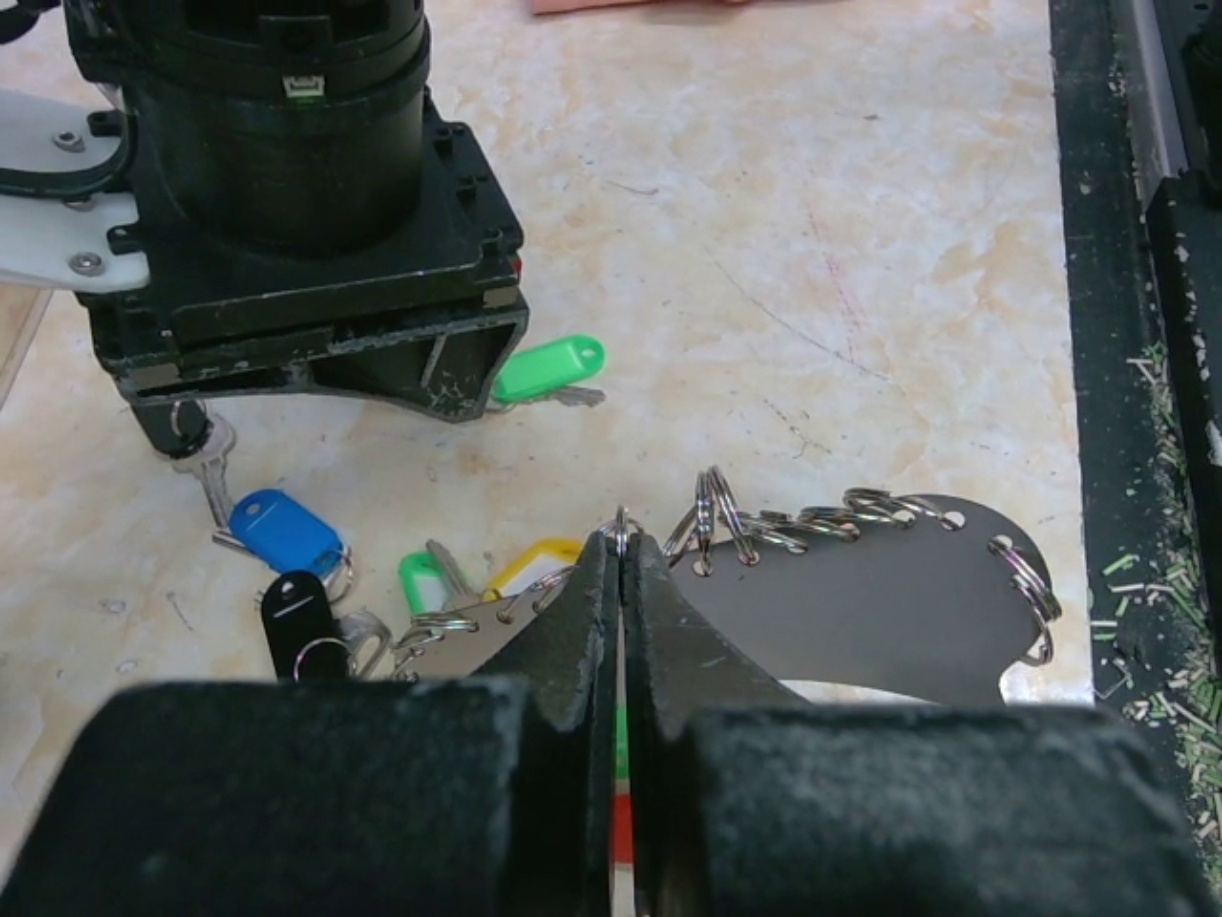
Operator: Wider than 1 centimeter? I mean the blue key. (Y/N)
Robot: Y.
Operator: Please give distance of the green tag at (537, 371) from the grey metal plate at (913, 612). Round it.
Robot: About 16 centimeters.
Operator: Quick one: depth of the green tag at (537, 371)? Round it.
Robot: About 29 centimeters.
